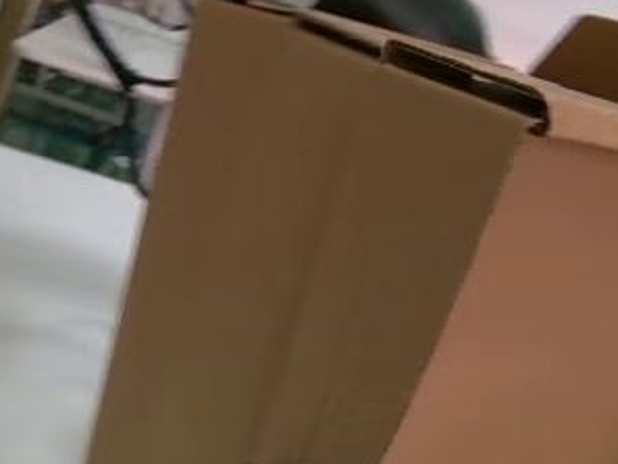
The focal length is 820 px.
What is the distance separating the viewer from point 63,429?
41.6 cm

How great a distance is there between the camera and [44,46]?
1.50m

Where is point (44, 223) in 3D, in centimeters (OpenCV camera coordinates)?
(-21.8, -0.7, 66.1)

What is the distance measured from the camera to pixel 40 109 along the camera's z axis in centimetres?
308.1

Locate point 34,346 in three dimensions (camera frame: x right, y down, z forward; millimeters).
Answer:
(-164, 68, 479)

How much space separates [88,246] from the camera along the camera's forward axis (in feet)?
2.13

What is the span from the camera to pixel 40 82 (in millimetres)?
3088

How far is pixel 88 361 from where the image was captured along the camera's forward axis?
1.603ft

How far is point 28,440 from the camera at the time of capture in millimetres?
398

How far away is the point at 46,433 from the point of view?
408 mm

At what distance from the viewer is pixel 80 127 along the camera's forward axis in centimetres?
310.7

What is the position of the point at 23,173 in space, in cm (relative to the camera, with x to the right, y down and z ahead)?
(-26.8, -5.5, 75.0)
